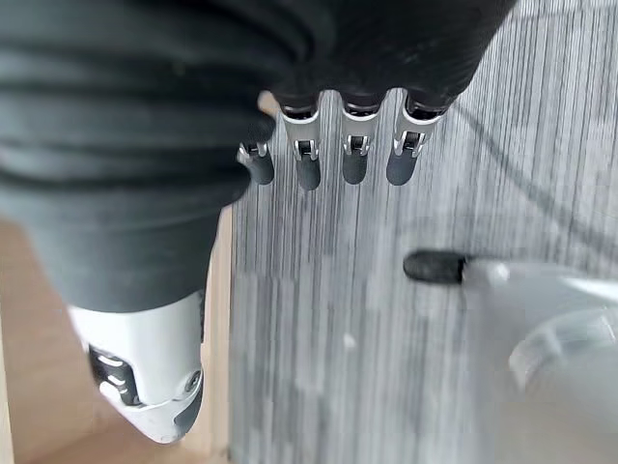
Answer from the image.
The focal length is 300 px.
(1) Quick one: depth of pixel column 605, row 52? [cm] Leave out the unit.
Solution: 47.2
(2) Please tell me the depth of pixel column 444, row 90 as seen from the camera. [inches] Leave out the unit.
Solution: 3.4
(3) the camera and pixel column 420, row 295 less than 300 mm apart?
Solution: No
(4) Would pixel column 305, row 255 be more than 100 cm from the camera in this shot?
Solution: No
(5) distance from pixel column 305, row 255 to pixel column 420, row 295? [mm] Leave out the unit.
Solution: 262
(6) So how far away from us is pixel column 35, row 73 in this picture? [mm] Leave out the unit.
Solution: 34
